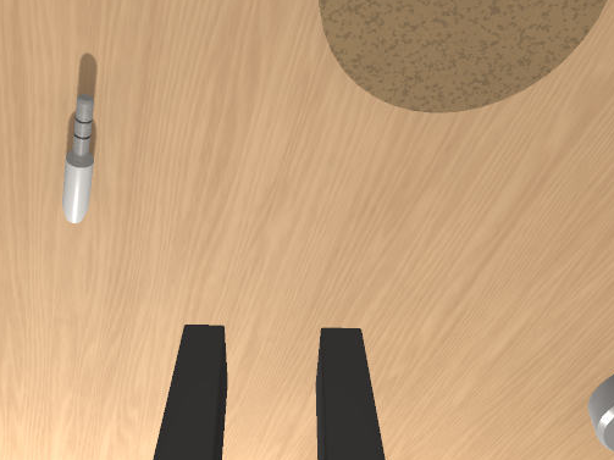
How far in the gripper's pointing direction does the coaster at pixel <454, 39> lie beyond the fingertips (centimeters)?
16.5
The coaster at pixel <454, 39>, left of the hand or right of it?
right
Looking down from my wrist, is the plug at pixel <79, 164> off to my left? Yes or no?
Yes
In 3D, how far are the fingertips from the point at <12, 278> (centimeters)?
26.8
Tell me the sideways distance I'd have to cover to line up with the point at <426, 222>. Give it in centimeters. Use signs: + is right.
+6.8
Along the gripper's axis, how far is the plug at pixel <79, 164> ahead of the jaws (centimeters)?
15.8
